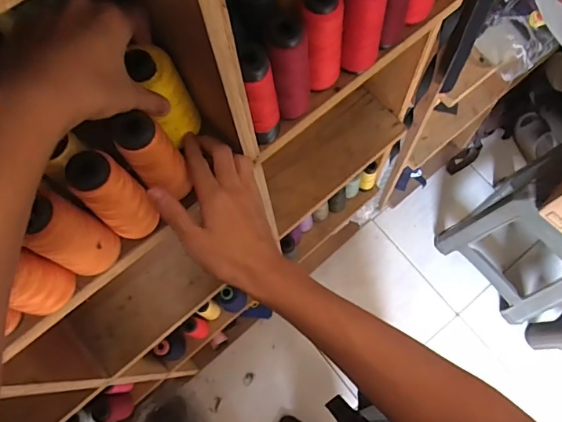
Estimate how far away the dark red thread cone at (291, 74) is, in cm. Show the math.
Edges: (283, 15), (296, 118)
Physical span ≈ 9.8 cm
Apparent span = √((296 - 283)² + (118 - 15)²) = 104 px
Focal length ≈ 440 px
Distance = focal length × physical span / apparent span = 440 × 9.8 / 104 = 41.5 cm
